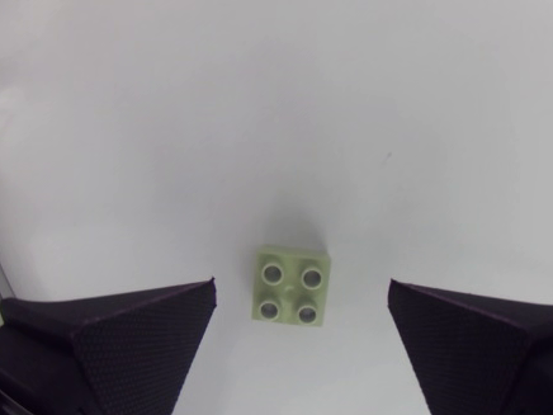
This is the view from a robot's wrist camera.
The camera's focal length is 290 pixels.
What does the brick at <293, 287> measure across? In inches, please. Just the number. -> 1.2
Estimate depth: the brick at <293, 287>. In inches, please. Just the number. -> 4.7
